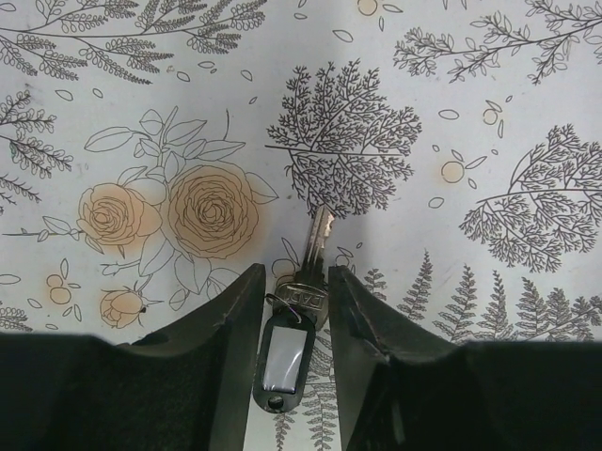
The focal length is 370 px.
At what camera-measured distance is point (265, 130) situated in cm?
14.5

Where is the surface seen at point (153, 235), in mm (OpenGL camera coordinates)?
(-62, -2, -151)

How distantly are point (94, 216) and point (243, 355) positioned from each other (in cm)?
9.6

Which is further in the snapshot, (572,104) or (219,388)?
(572,104)

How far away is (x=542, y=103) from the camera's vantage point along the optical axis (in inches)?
5.63

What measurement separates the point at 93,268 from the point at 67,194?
0.032 meters

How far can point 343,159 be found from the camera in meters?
0.146

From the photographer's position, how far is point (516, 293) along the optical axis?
15.4 cm

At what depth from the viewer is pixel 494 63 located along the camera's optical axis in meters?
0.141

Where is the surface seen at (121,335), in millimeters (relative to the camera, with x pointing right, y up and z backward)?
(-78, -46, -157)

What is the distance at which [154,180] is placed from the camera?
147 mm

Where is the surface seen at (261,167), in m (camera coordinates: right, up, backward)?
(-0.017, 0.025, -0.147)

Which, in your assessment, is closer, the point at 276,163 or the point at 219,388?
the point at 219,388

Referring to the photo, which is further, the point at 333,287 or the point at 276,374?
the point at 276,374

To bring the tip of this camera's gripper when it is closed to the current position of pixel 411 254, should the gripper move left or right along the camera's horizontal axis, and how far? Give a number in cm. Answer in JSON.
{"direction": "right", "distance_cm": 4.9}

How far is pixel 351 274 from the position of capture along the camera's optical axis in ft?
0.441

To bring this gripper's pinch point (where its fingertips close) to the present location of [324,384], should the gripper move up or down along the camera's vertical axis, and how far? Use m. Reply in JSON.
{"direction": "down", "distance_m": 0.049}

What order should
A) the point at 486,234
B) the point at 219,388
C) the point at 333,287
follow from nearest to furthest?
the point at 219,388, the point at 333,287, the point at 486,234

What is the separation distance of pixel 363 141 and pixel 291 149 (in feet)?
0.095

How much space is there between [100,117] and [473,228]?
0.157m

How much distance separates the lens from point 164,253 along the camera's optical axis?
15.2cm

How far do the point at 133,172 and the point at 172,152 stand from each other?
18 millimetres

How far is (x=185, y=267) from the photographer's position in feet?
0.500

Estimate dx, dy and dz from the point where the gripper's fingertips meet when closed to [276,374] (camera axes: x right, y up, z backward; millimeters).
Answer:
(-8, -42, -4)

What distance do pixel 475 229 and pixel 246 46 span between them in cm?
11.7

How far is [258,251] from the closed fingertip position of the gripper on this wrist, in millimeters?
18

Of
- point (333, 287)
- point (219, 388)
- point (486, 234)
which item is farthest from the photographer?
point (486, 234)
